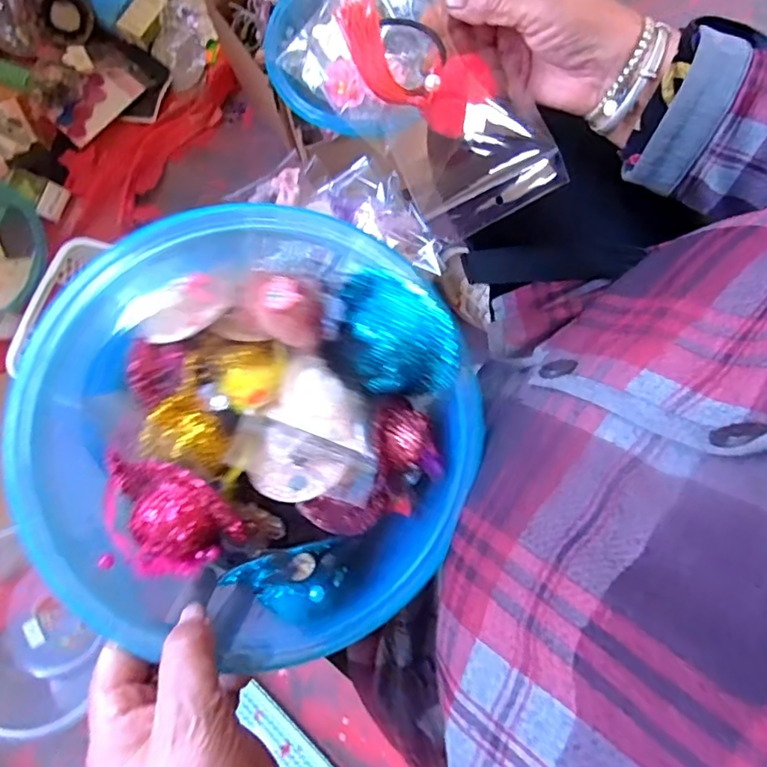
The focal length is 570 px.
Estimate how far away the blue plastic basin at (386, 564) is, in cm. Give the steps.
Endpoints: (0, 438), (483, 438)
Physical size ≈ 24.9 cm
Apparent size = 483 − 0 = 483 px
Distance = focal length × physical size / apparent size = 570 × 24.9 / 483 = 29.4 cm
